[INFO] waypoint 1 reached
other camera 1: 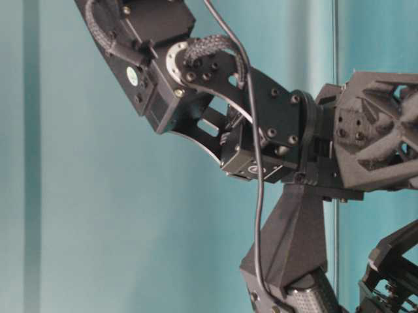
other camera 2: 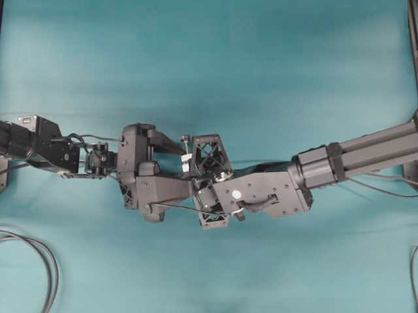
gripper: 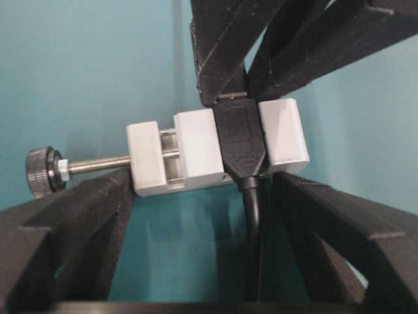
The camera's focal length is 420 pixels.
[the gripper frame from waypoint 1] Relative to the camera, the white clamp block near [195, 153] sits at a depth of 15.7 cm.
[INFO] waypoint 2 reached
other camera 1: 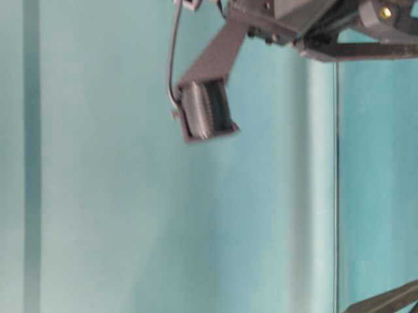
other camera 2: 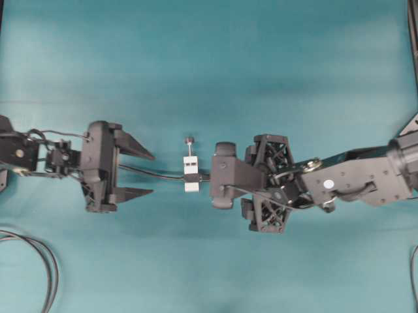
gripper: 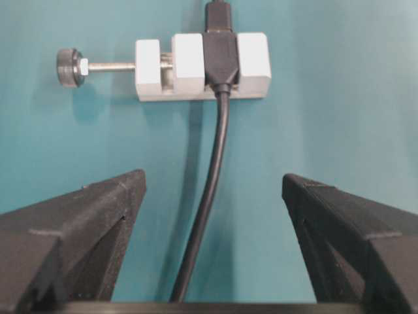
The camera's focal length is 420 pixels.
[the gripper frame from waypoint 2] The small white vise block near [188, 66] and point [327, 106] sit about 7.9 cm from each other.
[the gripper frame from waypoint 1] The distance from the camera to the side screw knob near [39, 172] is 15.5 cm.
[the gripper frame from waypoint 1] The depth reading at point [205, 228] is 16.9 cm.
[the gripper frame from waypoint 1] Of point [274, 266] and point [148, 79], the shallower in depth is point [274, 266].
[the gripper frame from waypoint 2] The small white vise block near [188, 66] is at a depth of 20.3 cm.
